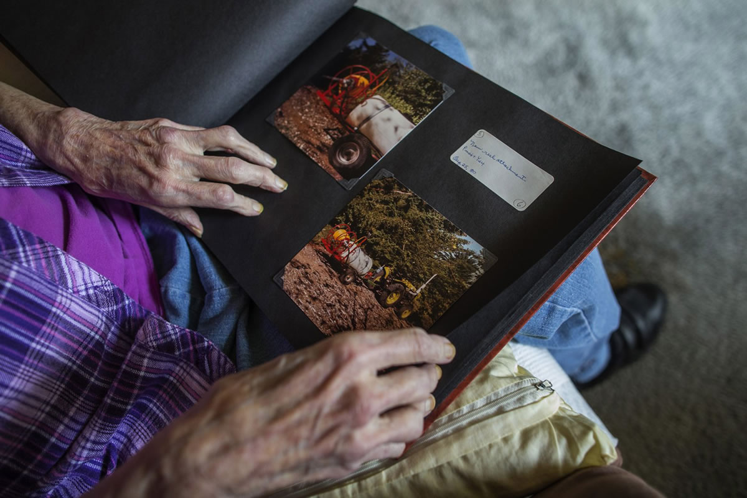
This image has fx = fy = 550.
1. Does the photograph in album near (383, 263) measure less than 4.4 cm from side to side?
No.
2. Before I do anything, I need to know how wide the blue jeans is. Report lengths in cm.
Something like 38.6 cm.
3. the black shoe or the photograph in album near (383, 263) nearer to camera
Looks like the photograph in album.
